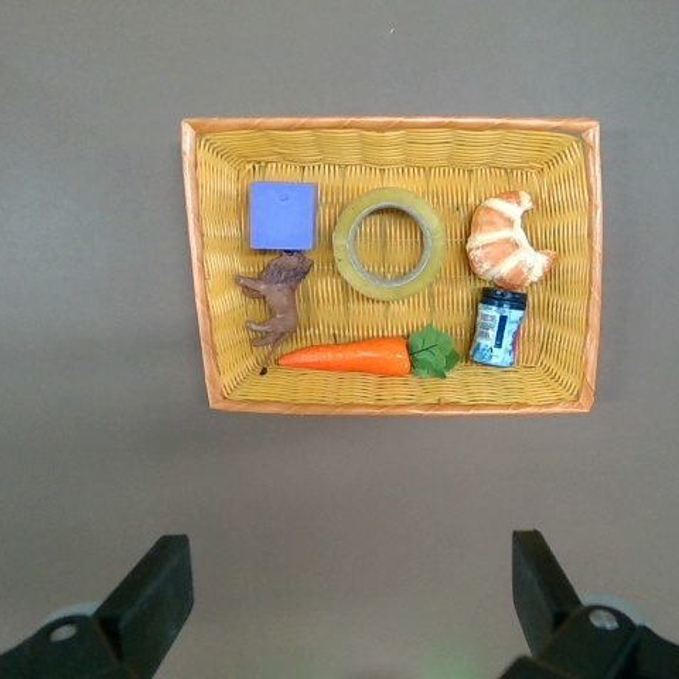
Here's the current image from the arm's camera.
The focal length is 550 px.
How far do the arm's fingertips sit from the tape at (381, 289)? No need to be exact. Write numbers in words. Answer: Forty-three centimetres.
